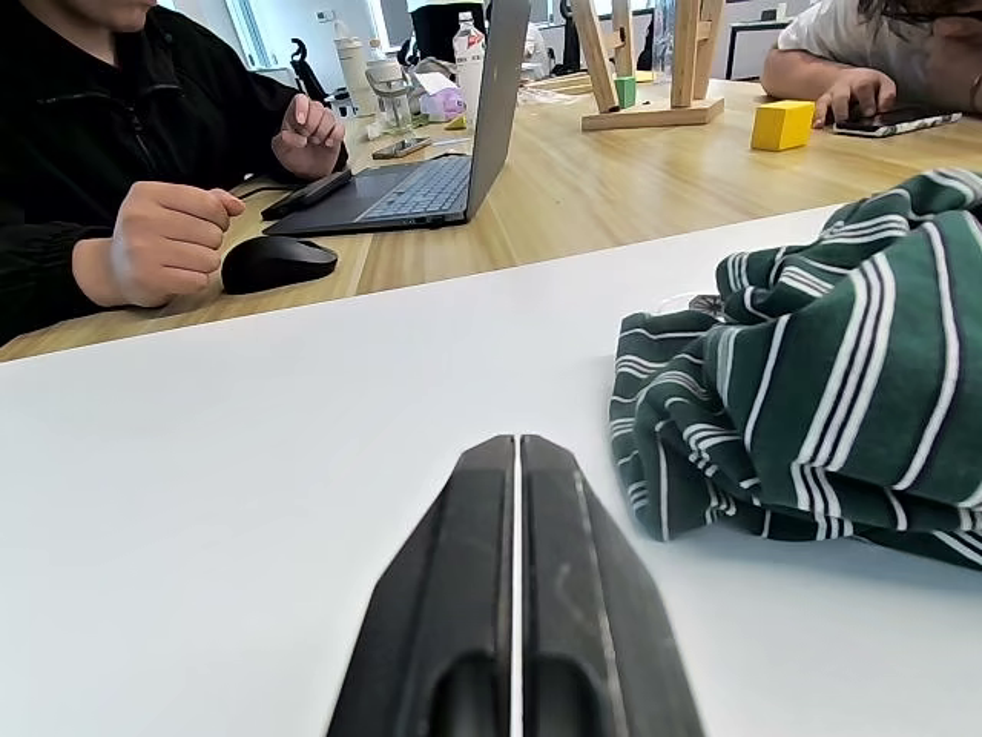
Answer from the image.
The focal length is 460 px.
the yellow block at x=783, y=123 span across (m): 0.064
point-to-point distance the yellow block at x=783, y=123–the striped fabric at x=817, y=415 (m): 0.566
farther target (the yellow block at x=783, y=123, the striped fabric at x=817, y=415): yellow block
